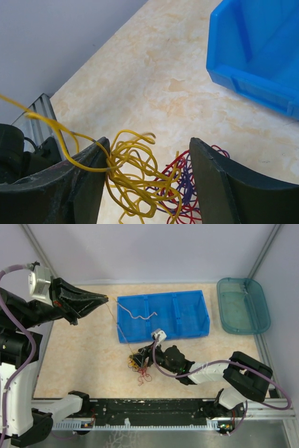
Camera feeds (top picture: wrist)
The estimated depth of the point at [205, 8] from the camera is seventeen inches.
Between the point at [257, 152] and the point at [266, 67], the nearer to the camera turns out to be the point at [257, 152].
The camera's distance to the point at [282, 24] comes out to twelve inches.
As the crow flies, the point at [266, 67] to the point at [205, 8] is nine inches.
As far as I can tell, the point at [272, 190] is two inches from the camera.
The point at [256, 96] has a depth from the camera of nine inches.
Measured point to point, the point at [272, 190] and the point at [257, 152] are eight inches apart.
